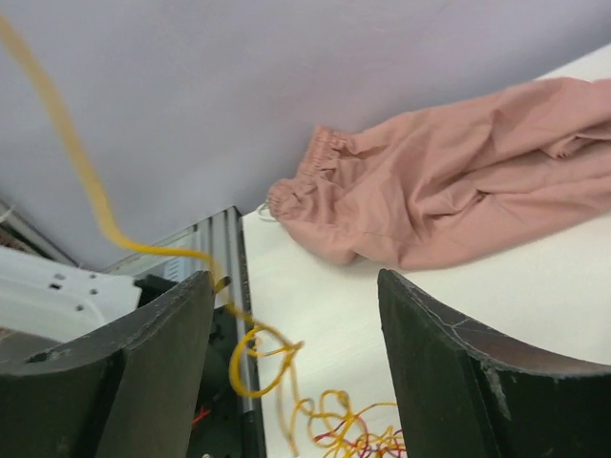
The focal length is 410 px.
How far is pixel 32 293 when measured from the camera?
12.58 inches

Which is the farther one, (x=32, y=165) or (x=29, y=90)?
(x=32, y=165)

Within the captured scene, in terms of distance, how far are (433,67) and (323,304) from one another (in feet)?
1.280

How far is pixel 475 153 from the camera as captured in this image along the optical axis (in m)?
0.477

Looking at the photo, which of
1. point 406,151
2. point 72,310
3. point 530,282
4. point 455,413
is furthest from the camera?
point 406,151

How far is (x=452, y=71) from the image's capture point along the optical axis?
620mm

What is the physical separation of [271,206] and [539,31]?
0.469 m

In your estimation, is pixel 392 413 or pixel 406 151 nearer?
pixel 392 413

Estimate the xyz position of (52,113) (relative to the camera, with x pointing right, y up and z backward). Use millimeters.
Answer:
(-344, 157, -550)

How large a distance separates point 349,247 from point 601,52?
0.476 meters

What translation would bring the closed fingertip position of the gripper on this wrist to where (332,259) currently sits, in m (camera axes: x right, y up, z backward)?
(0.036, -0.017, -0.327)

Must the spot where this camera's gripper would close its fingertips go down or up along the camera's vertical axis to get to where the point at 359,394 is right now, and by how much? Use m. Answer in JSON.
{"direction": "down", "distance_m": 0.140}

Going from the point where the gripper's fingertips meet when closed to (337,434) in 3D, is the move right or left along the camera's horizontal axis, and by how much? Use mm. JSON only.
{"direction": "right", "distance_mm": 33}

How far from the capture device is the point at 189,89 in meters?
0.566

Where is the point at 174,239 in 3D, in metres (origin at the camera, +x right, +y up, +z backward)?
(-0.224, -0.019, -0.698)

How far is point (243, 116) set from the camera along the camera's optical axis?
0.605 meters

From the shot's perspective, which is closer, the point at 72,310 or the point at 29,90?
the point at 72,310

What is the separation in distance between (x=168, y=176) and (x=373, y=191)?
1.124 ft

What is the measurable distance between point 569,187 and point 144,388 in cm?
44.3

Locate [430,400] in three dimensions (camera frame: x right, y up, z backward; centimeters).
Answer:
(2.7, -3.7, -9.0)

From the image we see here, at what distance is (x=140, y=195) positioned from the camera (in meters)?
0.653

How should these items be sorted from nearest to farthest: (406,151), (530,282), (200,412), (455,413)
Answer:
(455,413) → (530,282) → (200,412) → (406,151)

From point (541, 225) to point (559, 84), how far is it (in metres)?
0.183

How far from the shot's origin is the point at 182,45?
0.529 m

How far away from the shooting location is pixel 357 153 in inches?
24.25

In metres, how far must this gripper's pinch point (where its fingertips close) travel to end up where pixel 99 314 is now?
0.255

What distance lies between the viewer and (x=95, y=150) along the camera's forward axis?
59.3cm
